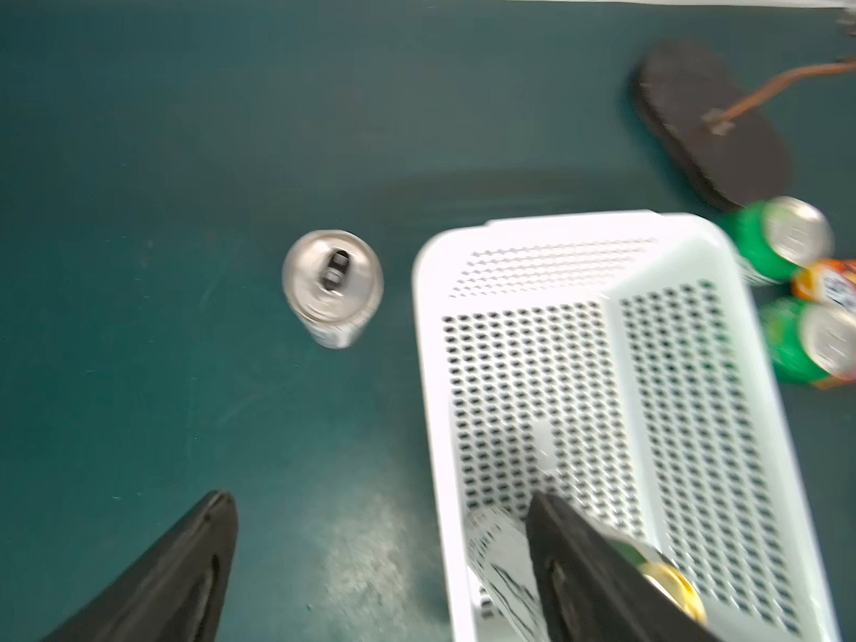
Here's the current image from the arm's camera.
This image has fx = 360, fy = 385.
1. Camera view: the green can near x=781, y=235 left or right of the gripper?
Right.
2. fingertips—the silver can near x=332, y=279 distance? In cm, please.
13.6cm.
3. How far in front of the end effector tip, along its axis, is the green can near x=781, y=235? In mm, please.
204mm.
